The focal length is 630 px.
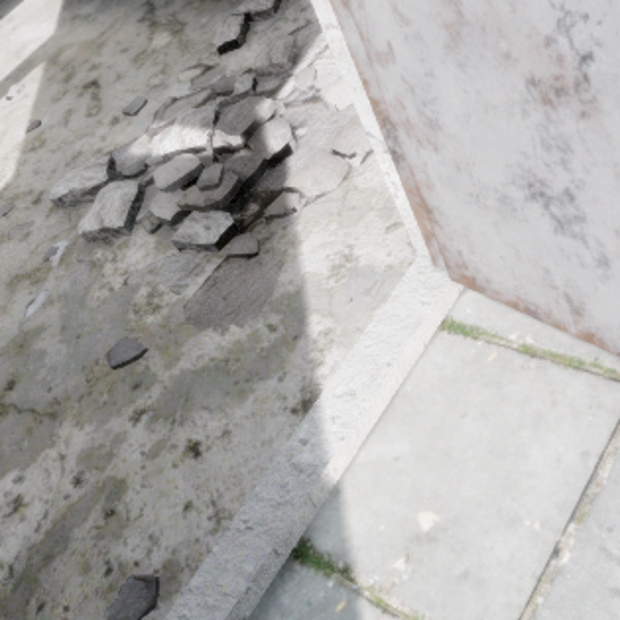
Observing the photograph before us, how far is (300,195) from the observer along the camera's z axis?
3.08 metres

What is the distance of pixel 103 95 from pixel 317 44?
1582mm

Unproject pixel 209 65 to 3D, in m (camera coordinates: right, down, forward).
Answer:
(-0.56, -1.44, 4.38)

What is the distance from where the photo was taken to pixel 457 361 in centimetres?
225

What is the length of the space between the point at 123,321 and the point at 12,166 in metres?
2.06

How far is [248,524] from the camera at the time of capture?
2.07 metres

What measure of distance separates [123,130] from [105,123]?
24 cm

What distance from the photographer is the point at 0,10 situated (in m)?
6.86

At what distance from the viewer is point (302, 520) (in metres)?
2.05

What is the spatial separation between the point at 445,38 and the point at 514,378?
108 cm

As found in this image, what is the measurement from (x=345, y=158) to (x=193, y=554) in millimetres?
1910

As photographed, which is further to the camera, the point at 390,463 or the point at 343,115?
the point at 343,115

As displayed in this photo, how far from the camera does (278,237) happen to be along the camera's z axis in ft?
9.85

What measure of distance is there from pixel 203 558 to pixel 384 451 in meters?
0.69

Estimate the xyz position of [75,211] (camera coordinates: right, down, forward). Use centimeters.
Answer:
(-124, -49, 392)

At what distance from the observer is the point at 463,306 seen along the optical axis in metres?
2.41

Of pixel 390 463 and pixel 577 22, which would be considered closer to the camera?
pixel 577 22

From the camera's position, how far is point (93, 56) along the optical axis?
5.27 meters

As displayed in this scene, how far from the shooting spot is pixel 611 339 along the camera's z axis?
1829 mm

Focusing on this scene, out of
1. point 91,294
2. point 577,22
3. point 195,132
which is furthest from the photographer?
point 195,132

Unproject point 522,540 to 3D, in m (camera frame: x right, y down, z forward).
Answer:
(0.63, 0.68, 1.72)

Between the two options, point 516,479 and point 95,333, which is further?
point 95,333

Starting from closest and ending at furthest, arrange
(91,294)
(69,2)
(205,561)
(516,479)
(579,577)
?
(579,577), (516,479), (205,561), (91,294), (69,2)
